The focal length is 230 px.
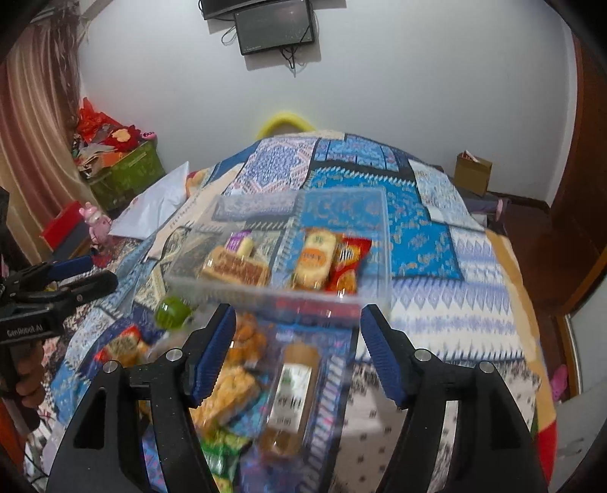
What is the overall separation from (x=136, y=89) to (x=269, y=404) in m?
1.910

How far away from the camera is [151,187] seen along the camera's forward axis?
2.928ft

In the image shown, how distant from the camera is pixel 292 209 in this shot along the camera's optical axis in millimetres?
398

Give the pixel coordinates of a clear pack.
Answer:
[294, 387]

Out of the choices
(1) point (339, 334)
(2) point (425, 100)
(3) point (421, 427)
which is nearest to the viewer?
(3) point (421, 427)

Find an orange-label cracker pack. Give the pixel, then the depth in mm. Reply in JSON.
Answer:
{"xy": [315, 258], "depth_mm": 250}

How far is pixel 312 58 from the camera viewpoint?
91.2cm

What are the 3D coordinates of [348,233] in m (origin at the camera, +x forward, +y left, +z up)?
(0.335, -0.075, 0.027)

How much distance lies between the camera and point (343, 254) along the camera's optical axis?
0.916 feet

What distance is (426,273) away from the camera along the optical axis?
26.7cm

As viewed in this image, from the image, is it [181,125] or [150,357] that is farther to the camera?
[181,125]

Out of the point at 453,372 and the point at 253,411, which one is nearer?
the point at 453,372

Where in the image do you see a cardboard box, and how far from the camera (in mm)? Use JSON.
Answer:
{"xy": [472, 173], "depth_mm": 898}

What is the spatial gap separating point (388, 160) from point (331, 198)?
262 mm

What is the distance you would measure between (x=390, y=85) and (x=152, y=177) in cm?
163.8

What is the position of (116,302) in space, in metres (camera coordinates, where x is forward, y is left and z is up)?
(0.353, 0.354, -0.099)

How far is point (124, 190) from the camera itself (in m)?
1.162

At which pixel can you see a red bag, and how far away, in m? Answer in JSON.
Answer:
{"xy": [349, 262], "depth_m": 0.266}

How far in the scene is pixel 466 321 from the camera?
205 millimetres

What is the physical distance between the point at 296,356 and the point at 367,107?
1.297m

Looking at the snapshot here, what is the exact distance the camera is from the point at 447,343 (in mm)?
195
